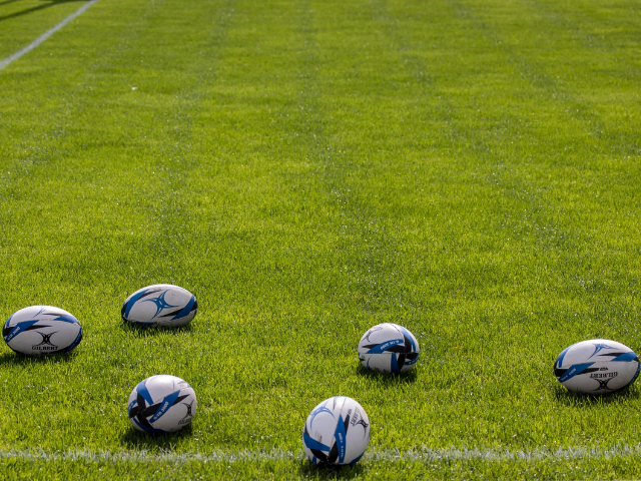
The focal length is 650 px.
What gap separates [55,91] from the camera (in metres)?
15.9

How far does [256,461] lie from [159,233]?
197 inches

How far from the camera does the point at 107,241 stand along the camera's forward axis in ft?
28.8

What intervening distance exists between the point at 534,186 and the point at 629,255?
2.65 m

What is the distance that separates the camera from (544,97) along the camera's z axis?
15.6 metres

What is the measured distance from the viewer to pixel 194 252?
848cm

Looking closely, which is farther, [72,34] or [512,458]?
[72,34]

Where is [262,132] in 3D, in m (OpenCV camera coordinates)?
(-1.19, -2.23, 13.48)

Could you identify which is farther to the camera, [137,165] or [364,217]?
[137,165]

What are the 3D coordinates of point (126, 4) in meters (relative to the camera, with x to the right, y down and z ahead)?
(-7.71, -9.38, 25.91)

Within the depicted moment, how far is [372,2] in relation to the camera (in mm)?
25078

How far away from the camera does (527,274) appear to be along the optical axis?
7887mm

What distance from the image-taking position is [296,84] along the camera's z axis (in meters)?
16.5

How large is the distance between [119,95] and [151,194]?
639 cm

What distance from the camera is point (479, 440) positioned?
4.91 metres

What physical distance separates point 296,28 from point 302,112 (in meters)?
8.26

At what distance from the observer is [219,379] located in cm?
570

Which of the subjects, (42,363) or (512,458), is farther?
(42,363)

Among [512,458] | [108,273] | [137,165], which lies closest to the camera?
[512,458]

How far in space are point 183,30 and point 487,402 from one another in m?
19.2

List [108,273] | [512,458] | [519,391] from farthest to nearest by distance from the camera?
[108,273] > [519,391] > [512,458]

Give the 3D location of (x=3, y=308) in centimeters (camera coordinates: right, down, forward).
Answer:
(-336, 72, 691)

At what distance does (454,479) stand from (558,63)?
1615 cm
